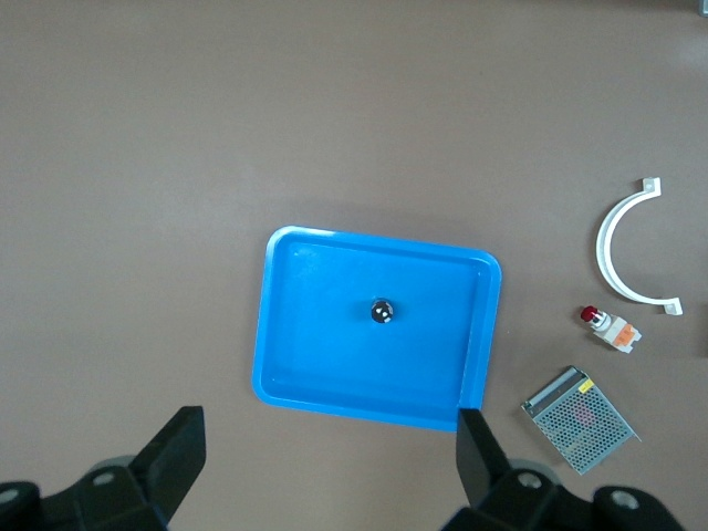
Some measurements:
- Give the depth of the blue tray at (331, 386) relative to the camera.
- approximately 0.647 m
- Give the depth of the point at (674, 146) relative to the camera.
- approximately 0.608 m
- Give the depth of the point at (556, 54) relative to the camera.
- approximately 0.607 m
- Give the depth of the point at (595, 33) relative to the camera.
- approximately 0.603 m
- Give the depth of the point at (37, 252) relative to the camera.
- approximately 0.651 m
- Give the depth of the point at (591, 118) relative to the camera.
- approximately 0.610 m
